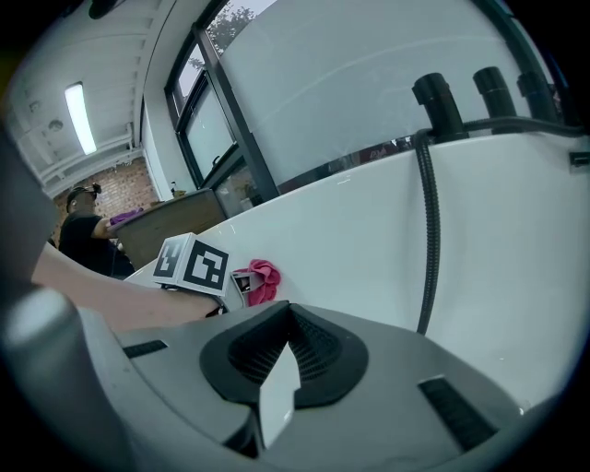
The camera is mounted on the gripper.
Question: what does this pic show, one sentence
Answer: A wrist-camera view of a grey gripper at a glossy white tub, with a marker cube, a pink cloth and a person in the background.

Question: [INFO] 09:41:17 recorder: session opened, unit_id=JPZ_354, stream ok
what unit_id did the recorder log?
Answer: The recorder logged unit_id JPZ_354.

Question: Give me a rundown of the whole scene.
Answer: A grey gripper with a black insert fills the bottom of a fisheye view, over what looks like a white tub with a black hose and black fittings on the right. An arm reaches in from the left near a cube with black-and-white markers, and there's a bright pink cloth next to it. Behind that are large windows, a brick wall, a ceiling light and a person in dark clothes.

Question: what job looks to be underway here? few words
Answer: Possibly wiping down a bathtub

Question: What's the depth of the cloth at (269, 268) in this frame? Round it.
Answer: Looks like 27 cm.

